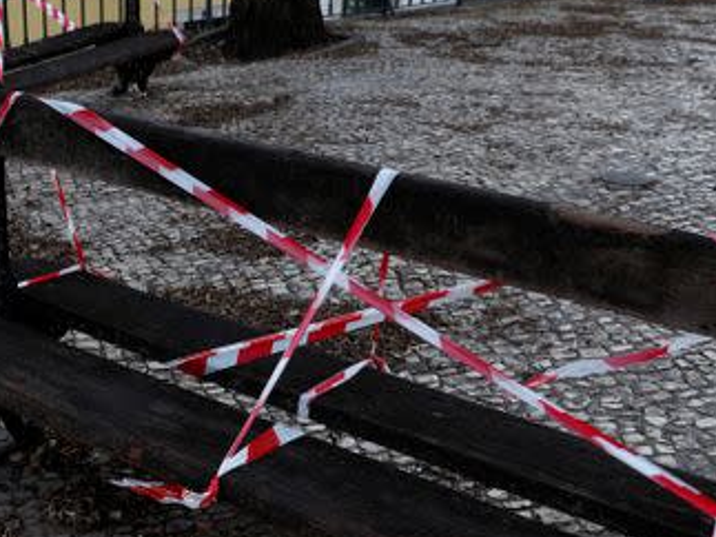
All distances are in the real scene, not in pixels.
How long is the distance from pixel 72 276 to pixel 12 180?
344 cm

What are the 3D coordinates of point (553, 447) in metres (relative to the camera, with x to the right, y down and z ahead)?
(0.48, 0.45, 3.05)

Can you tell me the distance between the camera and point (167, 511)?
3.63 meters

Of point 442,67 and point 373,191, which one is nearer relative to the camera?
point 373,191

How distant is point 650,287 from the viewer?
8.04ft

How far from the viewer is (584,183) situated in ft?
24.7

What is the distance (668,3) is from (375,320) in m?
12.3

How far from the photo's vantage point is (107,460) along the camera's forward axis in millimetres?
3878

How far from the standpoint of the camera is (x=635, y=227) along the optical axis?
7.94 feet

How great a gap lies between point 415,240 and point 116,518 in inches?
58.2

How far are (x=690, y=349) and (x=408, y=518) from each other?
2726mm

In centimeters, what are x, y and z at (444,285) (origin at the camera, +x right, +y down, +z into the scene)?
(40, 8, 576)

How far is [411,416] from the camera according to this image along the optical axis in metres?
3.16

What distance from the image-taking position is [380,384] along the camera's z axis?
3327 mm

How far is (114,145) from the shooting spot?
10.4 feet

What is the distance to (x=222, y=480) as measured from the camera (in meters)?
2.83

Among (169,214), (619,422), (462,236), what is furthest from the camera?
(169,214)

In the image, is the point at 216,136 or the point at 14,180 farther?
the point at 14,180

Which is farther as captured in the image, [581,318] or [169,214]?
[169,214]

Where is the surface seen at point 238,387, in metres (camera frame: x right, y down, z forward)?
(-0.36, 0.36, 3.48)

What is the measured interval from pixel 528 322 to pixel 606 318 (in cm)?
37

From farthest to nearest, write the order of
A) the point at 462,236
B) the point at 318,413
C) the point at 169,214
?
the point at 169,214 > the point at 318,413 > the point at 462,236

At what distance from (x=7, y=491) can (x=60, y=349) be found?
1.97 ft
